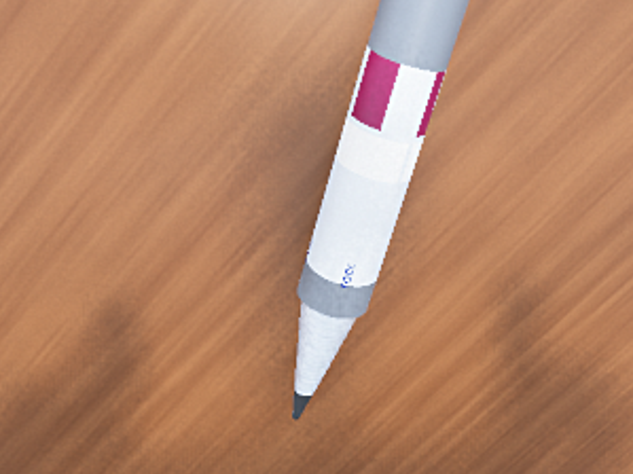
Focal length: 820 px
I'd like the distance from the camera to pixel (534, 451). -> about 9.1in
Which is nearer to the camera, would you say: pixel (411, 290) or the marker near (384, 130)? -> the marker near (384, 130)
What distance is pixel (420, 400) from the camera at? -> about 8.7in
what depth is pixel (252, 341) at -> about 8.3in
